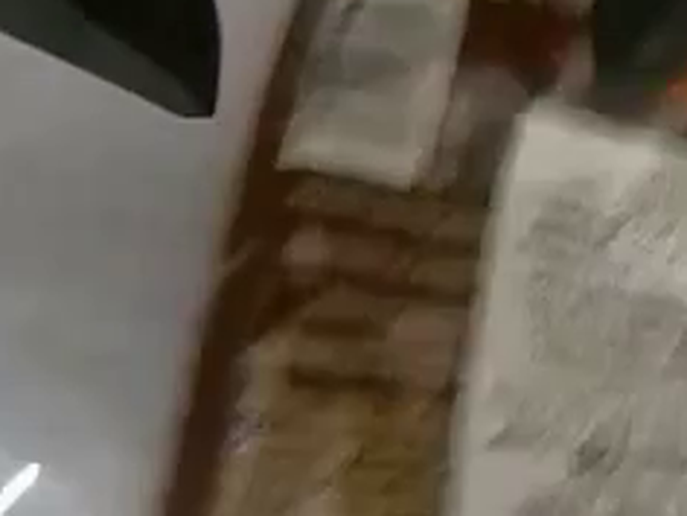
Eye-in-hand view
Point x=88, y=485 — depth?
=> Close to 120 mm.
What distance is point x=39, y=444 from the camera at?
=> 121 mm, roughly.
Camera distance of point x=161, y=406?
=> It's roughly 124 mm from the lens.
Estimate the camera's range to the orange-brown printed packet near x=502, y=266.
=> Its depth is about 129 mm.
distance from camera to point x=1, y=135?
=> Around 133 mm.
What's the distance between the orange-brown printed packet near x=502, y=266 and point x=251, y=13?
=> Around 53 mm, point to point.
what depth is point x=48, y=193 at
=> Roughly 131 mm from the viewpoint.
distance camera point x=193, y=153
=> Its depth is about 134 mm.
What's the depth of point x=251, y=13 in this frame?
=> Its depth is about 142 mm.
